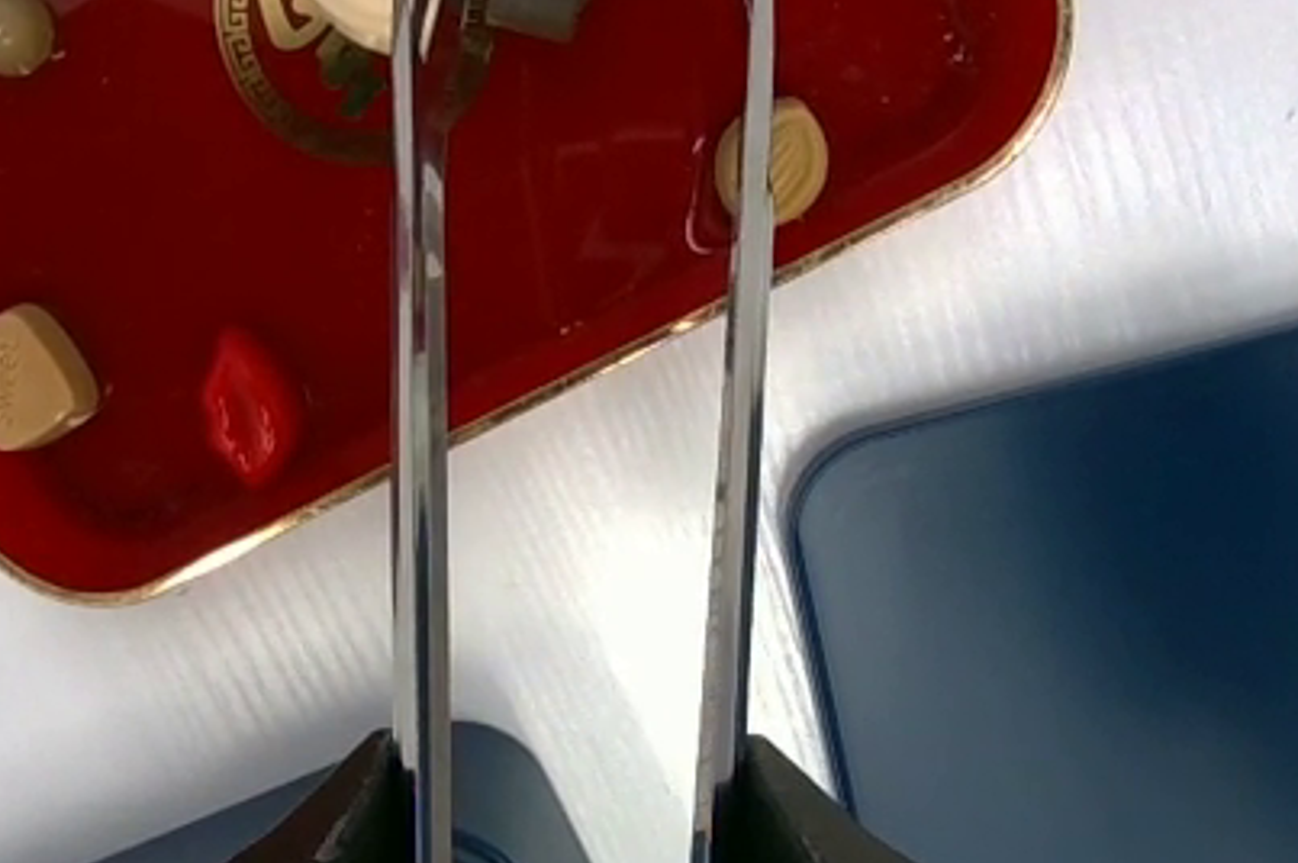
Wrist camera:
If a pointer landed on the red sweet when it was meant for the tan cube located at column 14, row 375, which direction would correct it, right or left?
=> left
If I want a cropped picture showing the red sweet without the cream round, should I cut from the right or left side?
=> right
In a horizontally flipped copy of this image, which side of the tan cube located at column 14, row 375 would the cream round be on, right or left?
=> left
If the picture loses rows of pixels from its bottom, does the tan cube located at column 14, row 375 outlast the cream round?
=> no
